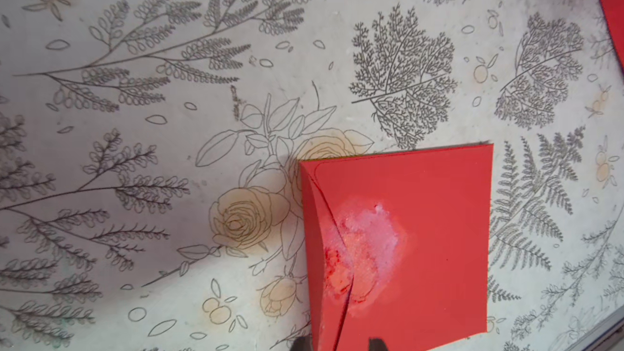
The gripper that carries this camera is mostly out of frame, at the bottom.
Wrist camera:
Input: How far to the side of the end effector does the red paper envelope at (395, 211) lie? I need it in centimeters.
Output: About 2.4 cm right, I think.
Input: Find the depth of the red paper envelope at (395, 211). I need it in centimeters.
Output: 16.0 cm.
